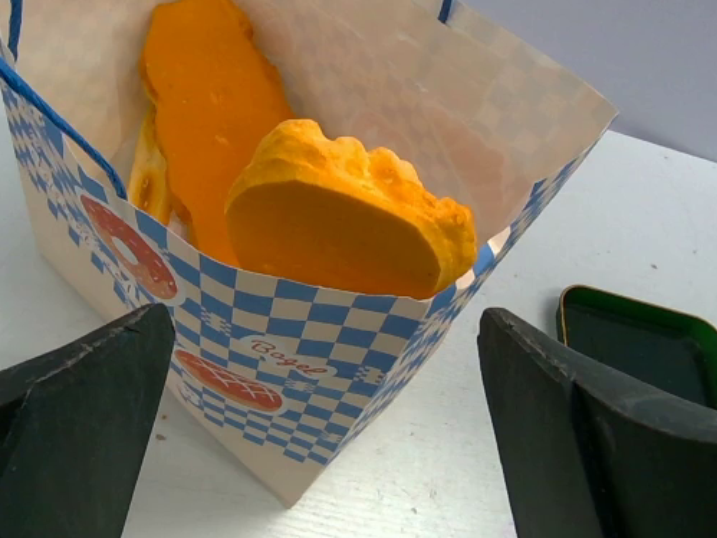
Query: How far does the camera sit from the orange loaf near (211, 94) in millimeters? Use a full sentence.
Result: From where the picture was taken, the orange loaf near (211, 94) is about 348 millimetres away.
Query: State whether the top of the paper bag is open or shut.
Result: The top of the paper bag is open.
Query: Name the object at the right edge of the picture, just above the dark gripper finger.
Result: It is a dark, shallow tray-like container with a green rim.
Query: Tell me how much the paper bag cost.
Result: I can't tell what the bag cost from this photo.
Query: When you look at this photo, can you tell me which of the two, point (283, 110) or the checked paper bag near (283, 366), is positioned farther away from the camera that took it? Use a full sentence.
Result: Comparing the checked paper bag near (283, 366) and point (283, 110), the more distant object is point (283, 110).
